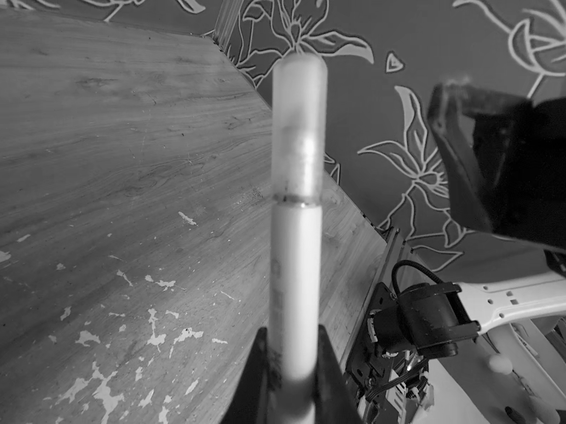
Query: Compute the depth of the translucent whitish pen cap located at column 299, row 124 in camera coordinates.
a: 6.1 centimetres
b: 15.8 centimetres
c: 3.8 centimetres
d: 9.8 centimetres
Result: a: 6.1 centimetres
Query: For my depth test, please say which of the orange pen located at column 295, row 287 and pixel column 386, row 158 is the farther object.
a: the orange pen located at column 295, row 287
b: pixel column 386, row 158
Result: b: pixel column 386, row 158
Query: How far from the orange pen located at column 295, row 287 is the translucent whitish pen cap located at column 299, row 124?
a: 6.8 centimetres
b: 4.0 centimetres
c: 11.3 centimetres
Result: b: 4.0 centimetres
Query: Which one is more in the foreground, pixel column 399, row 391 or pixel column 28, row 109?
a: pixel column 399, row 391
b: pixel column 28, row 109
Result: b: pixel column 28, row 109
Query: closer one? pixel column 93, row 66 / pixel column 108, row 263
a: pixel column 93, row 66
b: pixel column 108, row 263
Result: b: pixel column 108, row 263
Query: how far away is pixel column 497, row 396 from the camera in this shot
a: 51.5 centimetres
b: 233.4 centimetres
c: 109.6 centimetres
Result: a: 51.5 centimetres
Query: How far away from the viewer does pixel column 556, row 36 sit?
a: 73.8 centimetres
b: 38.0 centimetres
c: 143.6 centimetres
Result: b: 38.0 centimetres
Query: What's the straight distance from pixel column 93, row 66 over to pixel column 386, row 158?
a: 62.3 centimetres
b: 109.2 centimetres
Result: a: 62.3 centimetres
